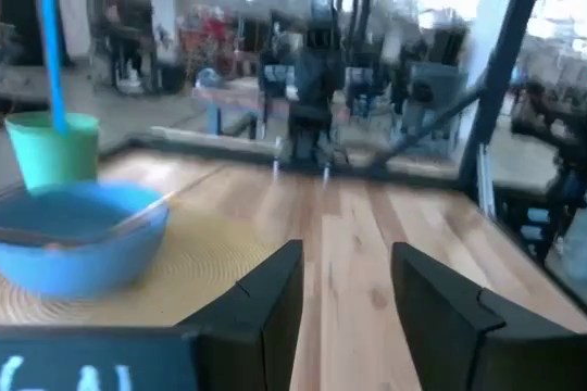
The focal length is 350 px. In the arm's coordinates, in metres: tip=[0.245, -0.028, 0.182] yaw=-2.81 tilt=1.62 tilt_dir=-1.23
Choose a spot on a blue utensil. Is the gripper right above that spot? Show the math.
Blue utensil: pixel (50, 65)
Where the gripper would land: below the image
Gap right in the image ≈ -0.267 m
Gap up in the image ≈ 0.239 m
Image right, in the arm's axes = (cos(yaw), sin(yaw)) = (cos(-2.81), sin(-2.81)) = (-0.946, -0.326)
Image up, in the arm's axes = (-sin(yaw), cos(yaw)) = (0.326, -0.946)
Move = gap right × image right + gap up × image up = -0.267 × (-0.946, -0.326) + 0.239 × (0.326, -0.946) = (0.330, -0.139) m
New position = tip + move = (0.245, -0.028) + (0.330, -0.139) = (0.575, -0.167) m
Length of the move = √(0.330² + (-0.139)²) = 0.358 m
Lined up (within 0.02 m)? 0.358 ≥ 0.02, so no
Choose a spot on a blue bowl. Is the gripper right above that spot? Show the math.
Blue bowl: pixel (70, 235)
Where the gripper would land: below the image
Gap right in the image ≈ -0.257 m
Gap up in the image ≈ 0.237 m
Image right, in the arm's axes = (cos(yaw), sin(yaw)) = (cos(-2.81), sin(-2.81)) = (-0.946, -0.326)
Image up, in the arm's axes = (-sin(yaw), cos(yaw)) = (0.326, -0.946)
Move = gap right × image right + gap up × image up = -0.257 × (-0.946, -0.326) + 0.237 × (0.326, -0.946) = (0.320, -0.140) m
New position = tip + move = (0.245, -0.028) + (0.320, -0.140) = (0.565, -0.168) m
Length of the move = √(0.320² + (-0.140)²) = 0.349 m
Lined up (within 0.02 m)? 0.349 ≥ 0.02, so no
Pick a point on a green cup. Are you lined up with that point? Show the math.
Green cup: pixel (53, 147)
Where the gripper would land: below the image
Gap right in the image ≈ -0.291 m
Gap up in the image ≈ 0.269 m
Image right, in the arm's axes = (cos(yaw), sin(yaw)) = (cos(-2.81), sin(-2.81)) = (-0.946, -0.326)
Image up, in the arm's axes = (-sin(yaw), cos(yaw)) = (0.326, -0.946)
Move = gap right × image right + gap up × image up = -0.291 × (-0.946, -0.326) + 0.269 × (0.326, -0.946) = (0.363, -0.160) m
New position = tip + move = (0.245, -0.028) + (0.363, -0.160) = (0.608, -0.188) m
Length of the move = √(0.363² + (-0.160)²) = 0.397 m
Lined up (within 0.02 m)? 0.397 ≥ 0.02, so no
